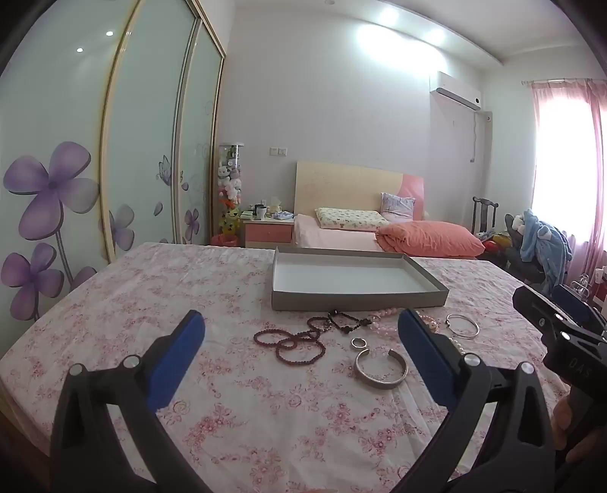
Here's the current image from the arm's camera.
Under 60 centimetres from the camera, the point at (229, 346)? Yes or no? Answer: Yes.
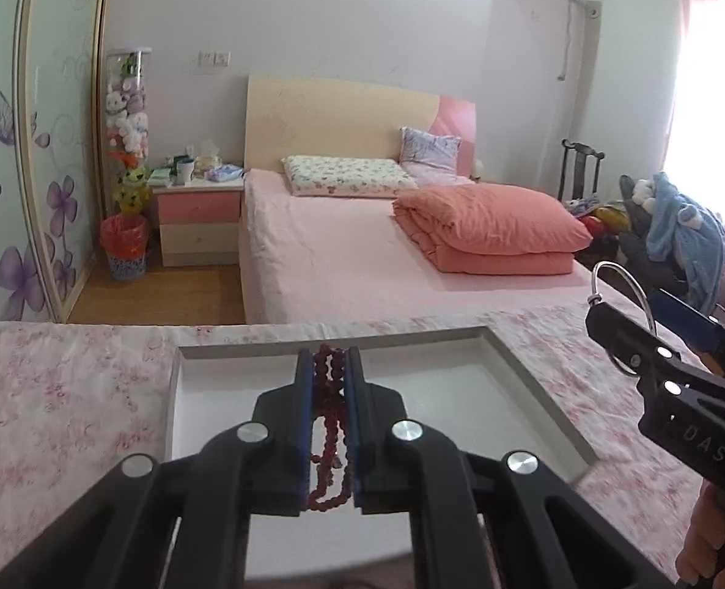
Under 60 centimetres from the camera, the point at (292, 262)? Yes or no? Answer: No.
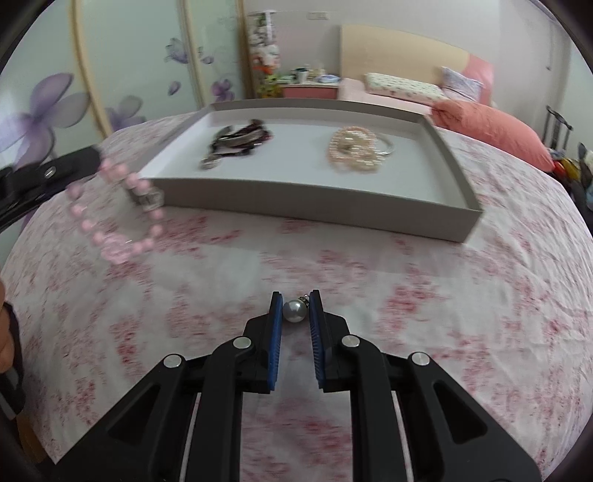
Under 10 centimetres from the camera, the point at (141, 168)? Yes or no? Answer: No.
